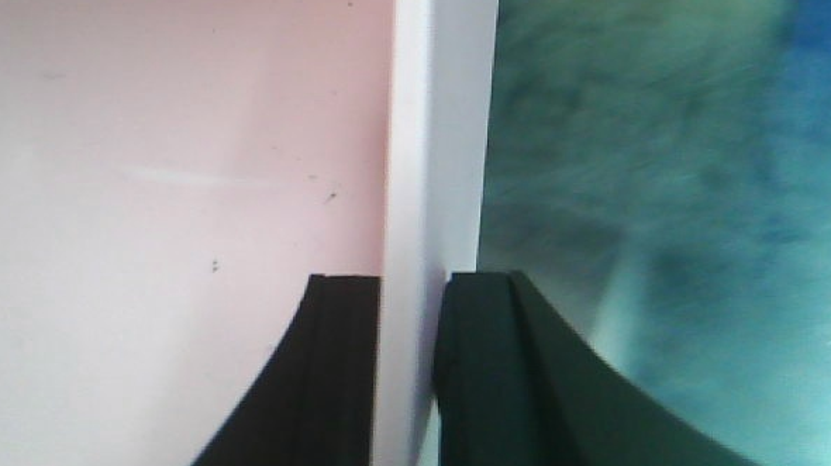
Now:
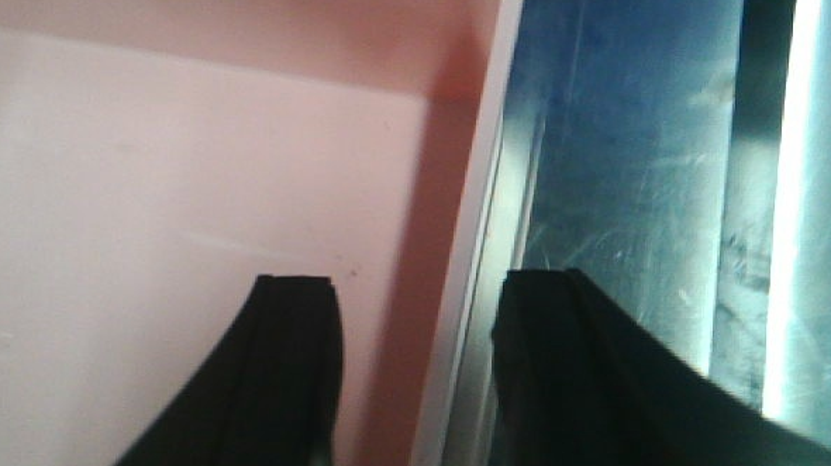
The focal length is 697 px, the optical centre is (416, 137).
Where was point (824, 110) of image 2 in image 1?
out of view
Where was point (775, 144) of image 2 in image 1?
out of view
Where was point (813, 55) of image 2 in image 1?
out of view
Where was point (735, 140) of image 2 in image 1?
out of view
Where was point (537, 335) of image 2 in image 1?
on the gripper
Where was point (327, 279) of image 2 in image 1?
on the gripper
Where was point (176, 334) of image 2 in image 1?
[738, 59]
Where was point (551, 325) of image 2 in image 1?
on the gripper
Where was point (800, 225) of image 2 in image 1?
out of view
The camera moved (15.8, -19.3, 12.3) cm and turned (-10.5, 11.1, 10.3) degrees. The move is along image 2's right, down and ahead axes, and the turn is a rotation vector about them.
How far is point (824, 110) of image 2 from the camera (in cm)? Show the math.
Same point in image 1: out of view, so can't triangulate
Estimated depth ≈ 23.0 cm
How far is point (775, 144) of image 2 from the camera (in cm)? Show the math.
Same point in image 1: out of view, so can't triangulate
Estimated depth ≈ 22.9 cm
